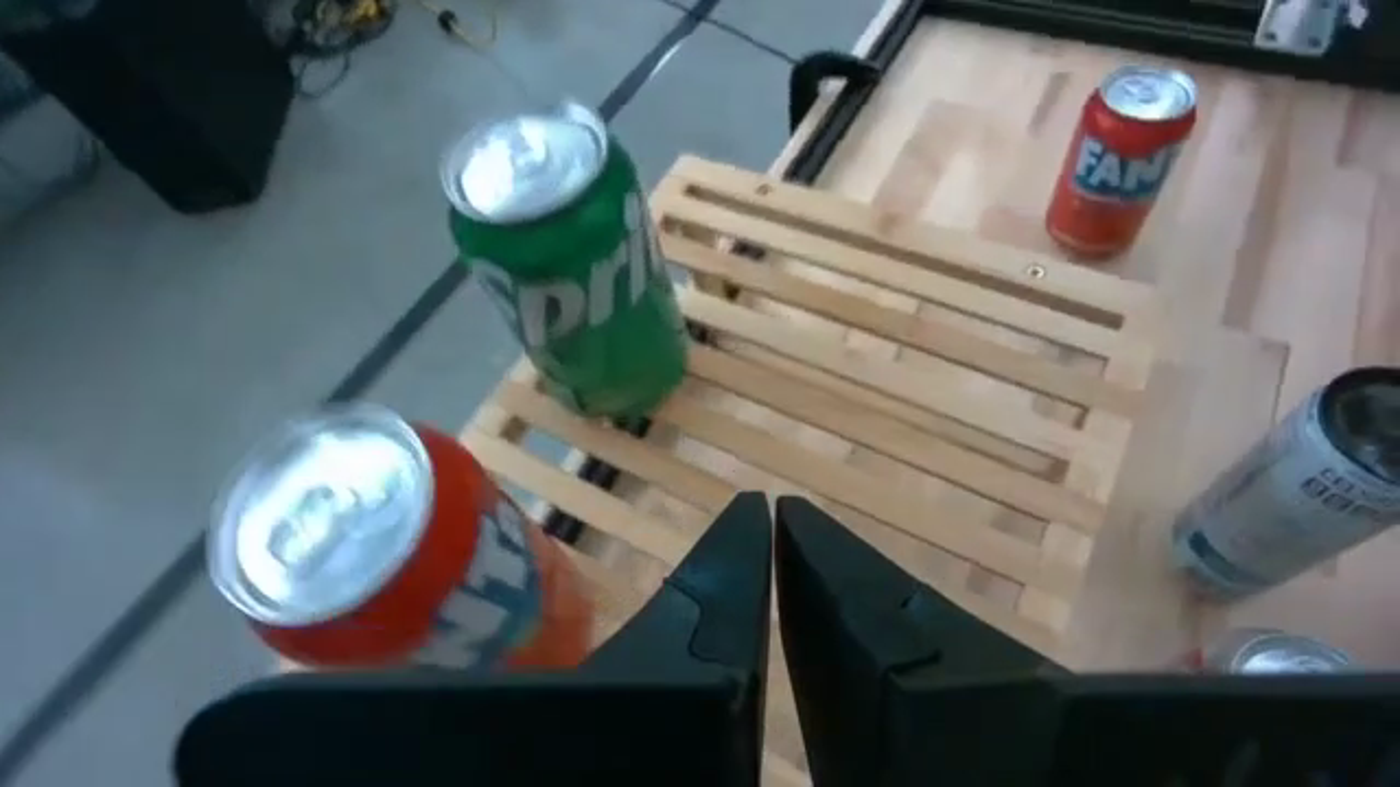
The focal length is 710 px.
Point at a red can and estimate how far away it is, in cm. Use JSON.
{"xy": [1140, 108], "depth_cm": 43.0}
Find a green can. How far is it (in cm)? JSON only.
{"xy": [552, 226], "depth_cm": 21.4}
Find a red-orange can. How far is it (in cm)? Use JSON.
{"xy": [386, 567], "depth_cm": 15.9}
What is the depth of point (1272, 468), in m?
0.306
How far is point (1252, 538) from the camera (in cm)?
33.5
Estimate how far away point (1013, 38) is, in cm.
65.9
